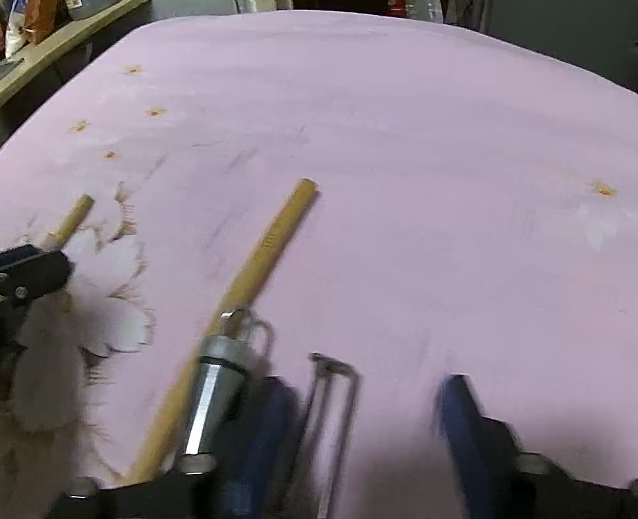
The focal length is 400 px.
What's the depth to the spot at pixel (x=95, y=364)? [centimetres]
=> I'd say 13.6 centimetres.
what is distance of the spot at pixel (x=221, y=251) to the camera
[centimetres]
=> Estimated at 16.1 centimetres.
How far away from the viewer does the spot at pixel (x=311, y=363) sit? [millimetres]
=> Maybe 128 millimetres.
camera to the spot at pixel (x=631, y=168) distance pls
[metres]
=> The depth is 0.171 metres.
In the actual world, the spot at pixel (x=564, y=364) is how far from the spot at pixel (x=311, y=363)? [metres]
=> approx 0.087 metres
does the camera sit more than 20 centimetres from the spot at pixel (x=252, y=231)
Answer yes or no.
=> No.
